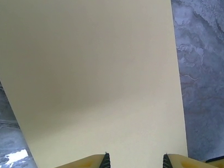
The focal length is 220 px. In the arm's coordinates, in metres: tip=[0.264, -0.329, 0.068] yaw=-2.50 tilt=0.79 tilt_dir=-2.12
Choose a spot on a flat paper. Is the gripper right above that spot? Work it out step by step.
Flat paper: pixel (81, 51)
Spot straight below the gripper: (76, 130)
Offset right in the picture ≈ 0.005 m
Offset up in the picture ≈ 0.048 m
Picture right, in the arm's axes = (cos(yaw), sin(yaw)) = (cos(-2.50), sin(-2.50)) = (-0.801, -0.598)
Picture up, in the arm's axes = (-sin(yaw), cos(yaw)) = (0.598, -0.801)
Move = offset right * picture right + offset up * picture up = 0.005 * (-0.801, -0.598) + 0.048 * (0.598, -0.801) = (0.025, -0.041) m
Goal = tip + move = (0.264, -0.329) + (0.025, -0.041) = (0.289, -0.370) m
Distance to move = sqrt(0.025^2 + (-0.041)^2) = 0.048 m
Lined up (within 0.02 m)? 0.048 >= 0.02, so no
